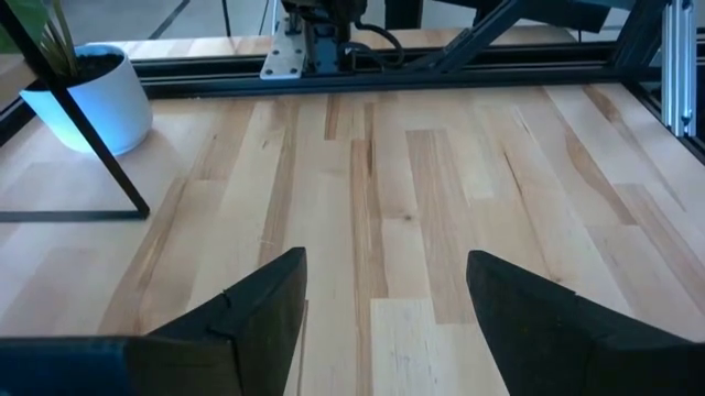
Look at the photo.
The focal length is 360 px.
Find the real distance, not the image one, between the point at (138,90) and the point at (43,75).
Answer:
6.2 in
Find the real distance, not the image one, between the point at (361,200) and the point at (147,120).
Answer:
9.9 in
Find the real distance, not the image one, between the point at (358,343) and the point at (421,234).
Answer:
4.0 in
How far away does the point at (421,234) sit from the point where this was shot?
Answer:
11.4 in
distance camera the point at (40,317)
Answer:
9.9 in
